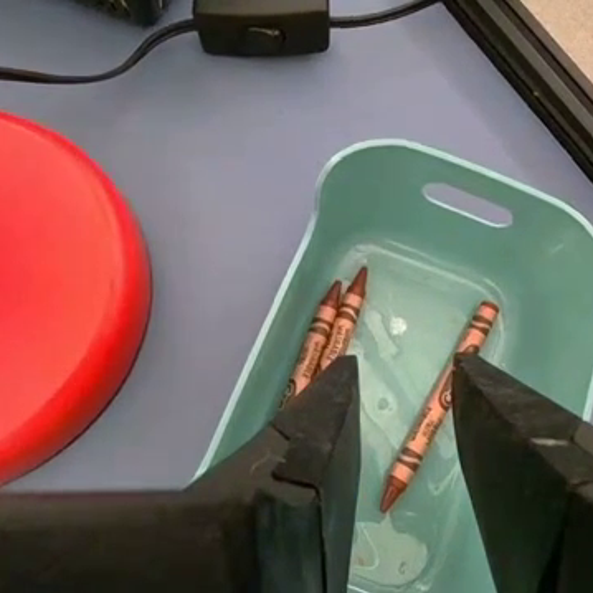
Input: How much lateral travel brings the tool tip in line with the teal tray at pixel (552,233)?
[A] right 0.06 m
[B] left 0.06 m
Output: A
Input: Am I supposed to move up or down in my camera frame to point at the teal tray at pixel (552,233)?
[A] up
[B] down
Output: A
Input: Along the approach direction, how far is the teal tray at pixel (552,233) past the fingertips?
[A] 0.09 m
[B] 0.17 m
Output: A
